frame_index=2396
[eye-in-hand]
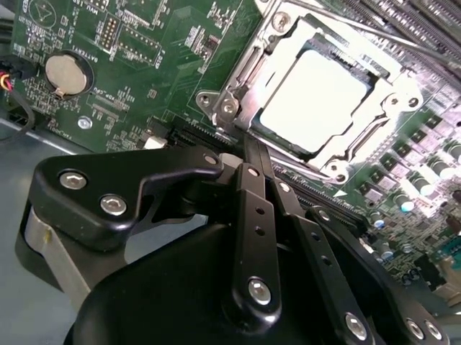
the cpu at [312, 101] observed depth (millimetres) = 141
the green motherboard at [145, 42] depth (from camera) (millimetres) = 138
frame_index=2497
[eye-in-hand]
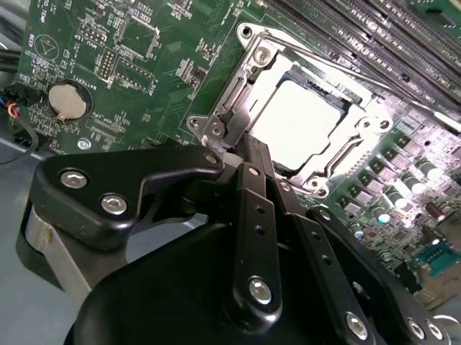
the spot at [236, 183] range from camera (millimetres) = 107
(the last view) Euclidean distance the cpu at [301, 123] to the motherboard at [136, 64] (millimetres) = 93
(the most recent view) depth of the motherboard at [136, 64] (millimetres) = 150
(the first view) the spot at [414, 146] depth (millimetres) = 159
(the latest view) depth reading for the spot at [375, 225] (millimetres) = 203
